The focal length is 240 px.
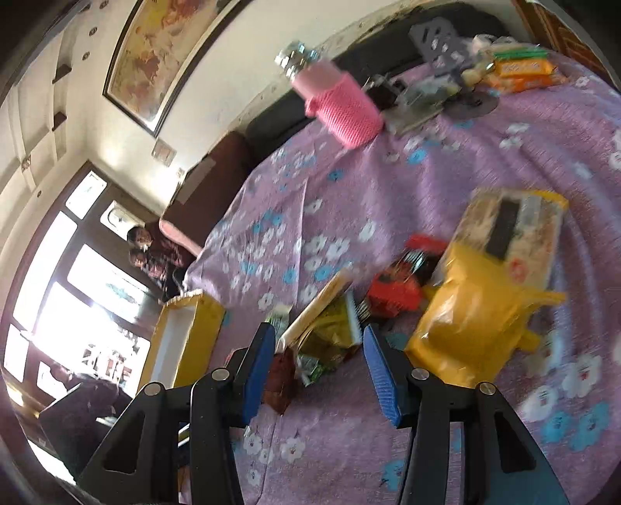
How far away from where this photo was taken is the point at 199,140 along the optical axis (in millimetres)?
1824

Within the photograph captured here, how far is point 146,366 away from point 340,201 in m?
0.485

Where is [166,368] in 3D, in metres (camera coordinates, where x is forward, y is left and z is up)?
(0.372, 0.293, -0.199)

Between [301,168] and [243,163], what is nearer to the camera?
[301,168]

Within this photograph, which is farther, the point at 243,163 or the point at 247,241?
the point at 243,163

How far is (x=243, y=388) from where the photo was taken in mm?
70

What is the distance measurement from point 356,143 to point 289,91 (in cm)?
134.5

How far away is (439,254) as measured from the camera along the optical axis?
0.474 ft

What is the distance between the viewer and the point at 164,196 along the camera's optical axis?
2653mm

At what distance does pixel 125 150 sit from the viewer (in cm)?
197.0

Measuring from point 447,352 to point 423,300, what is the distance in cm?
5.4

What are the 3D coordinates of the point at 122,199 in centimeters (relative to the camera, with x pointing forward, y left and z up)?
(244.6, 273.1, 95.2)

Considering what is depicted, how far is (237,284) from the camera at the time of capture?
346 mm

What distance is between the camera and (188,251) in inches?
67.36

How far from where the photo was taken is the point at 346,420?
13.5 cm

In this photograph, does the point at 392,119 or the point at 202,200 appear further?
the point at 202,200

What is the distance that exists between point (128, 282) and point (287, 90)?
2894 mm
